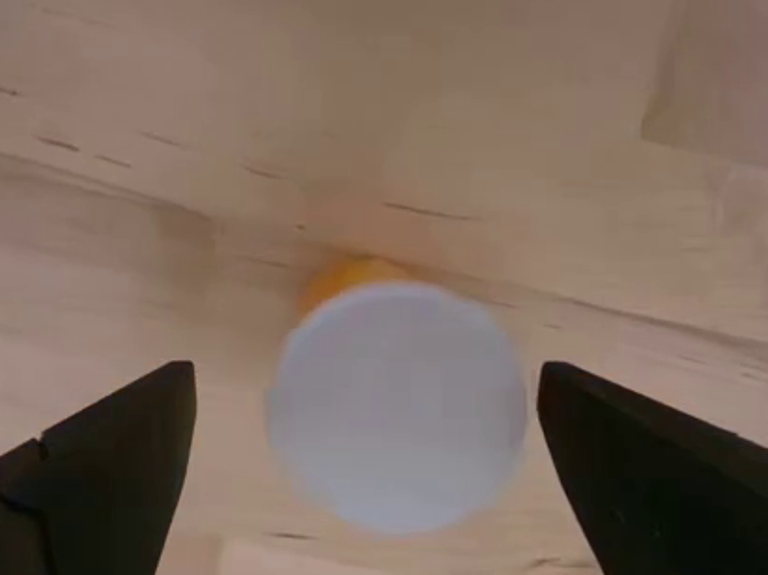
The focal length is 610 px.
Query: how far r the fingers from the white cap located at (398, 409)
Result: 0.4 in.
